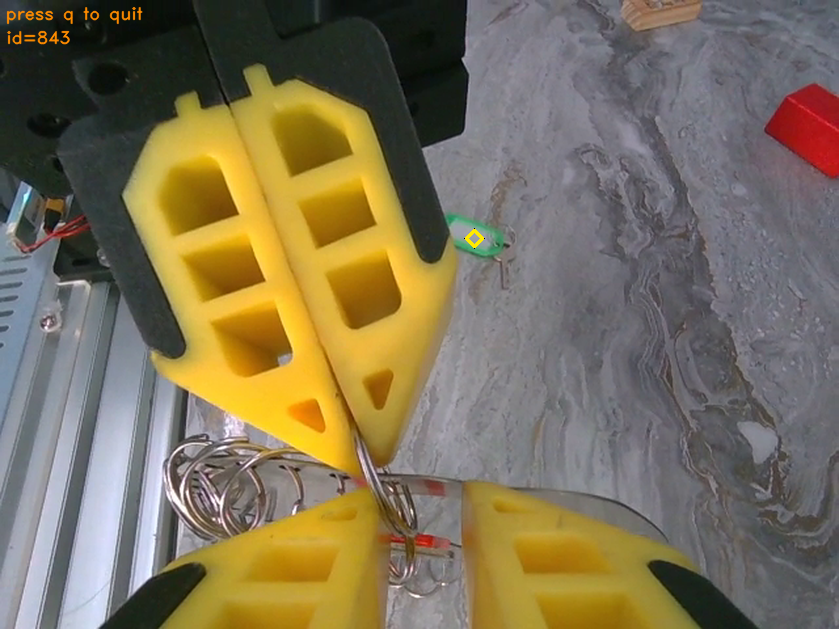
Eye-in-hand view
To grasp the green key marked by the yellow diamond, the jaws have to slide right.
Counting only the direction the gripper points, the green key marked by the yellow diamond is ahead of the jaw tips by 245 mm.
